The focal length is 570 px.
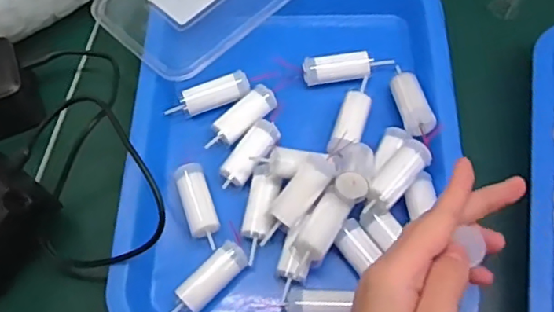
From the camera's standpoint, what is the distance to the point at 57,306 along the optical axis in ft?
1.255

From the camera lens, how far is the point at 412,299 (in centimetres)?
25.5

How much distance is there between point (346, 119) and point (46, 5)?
0.247 m

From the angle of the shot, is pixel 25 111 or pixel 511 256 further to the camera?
pixel 25 111

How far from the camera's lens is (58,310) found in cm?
38.2

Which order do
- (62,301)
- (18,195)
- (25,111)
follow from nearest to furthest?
(18,195), (62,301), (25,111)

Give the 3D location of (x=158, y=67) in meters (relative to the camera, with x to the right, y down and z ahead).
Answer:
(-0.088, -0.065, 0.421)

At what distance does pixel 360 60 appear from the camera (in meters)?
0.424

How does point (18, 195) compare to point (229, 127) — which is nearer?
point (18, 195)

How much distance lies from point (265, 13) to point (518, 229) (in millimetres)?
239

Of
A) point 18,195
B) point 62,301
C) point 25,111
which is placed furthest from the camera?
point 25,111

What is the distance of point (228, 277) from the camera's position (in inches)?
14.25

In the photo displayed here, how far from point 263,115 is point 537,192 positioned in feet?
0.615

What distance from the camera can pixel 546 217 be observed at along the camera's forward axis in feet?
1.177

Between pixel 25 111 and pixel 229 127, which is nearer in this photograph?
pixel 229 127

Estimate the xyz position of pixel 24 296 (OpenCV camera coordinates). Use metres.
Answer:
(-0.167, 0.093, 0.381)

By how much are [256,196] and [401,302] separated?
153 millimetres

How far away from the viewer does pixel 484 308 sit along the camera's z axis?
366 millimetres

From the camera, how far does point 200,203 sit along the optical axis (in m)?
0.385

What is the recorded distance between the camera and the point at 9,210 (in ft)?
1.119

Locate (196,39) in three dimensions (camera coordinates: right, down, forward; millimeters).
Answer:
(-61, -88, 433)

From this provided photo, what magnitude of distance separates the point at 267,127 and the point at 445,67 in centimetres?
13.5

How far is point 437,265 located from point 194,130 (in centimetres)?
21.7
